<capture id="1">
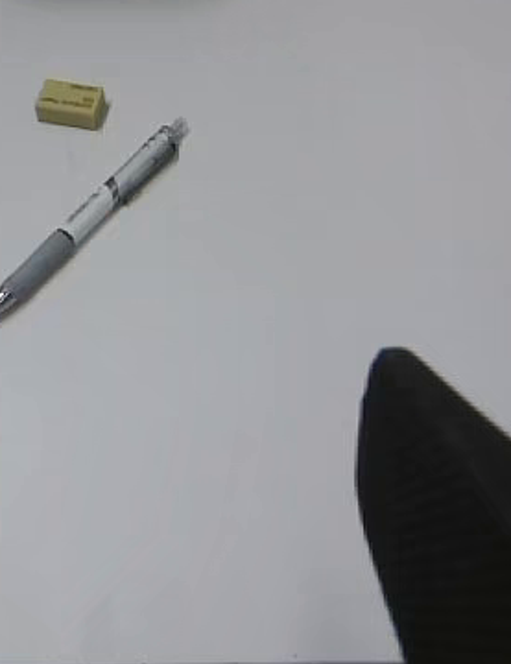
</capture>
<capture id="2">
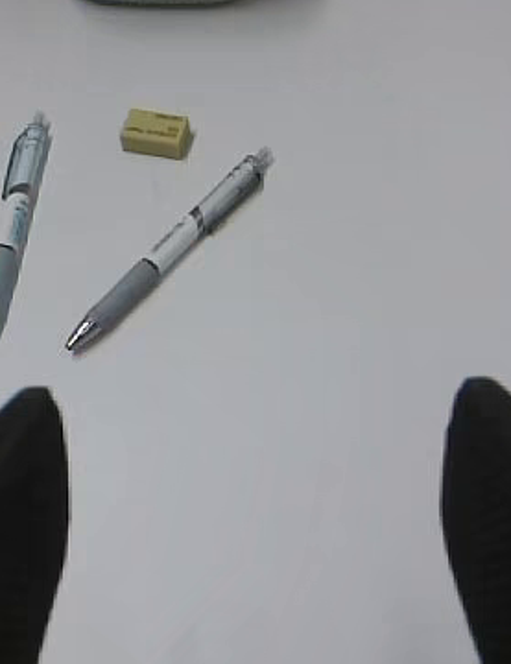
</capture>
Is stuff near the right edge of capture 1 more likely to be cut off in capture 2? Yes.
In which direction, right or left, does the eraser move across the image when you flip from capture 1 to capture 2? Right.
